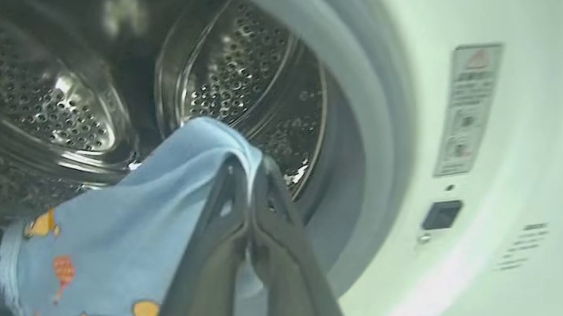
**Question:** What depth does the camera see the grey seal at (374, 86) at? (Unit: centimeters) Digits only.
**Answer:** 16.1

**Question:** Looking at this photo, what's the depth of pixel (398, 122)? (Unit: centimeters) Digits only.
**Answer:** 17.8

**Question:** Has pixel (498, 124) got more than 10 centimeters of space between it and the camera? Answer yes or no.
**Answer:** Yes

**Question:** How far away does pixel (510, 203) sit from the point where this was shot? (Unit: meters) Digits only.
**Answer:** 0.226

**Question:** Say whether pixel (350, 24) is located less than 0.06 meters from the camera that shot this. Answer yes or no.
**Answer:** No

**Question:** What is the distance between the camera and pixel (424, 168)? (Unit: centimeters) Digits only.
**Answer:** 20.4

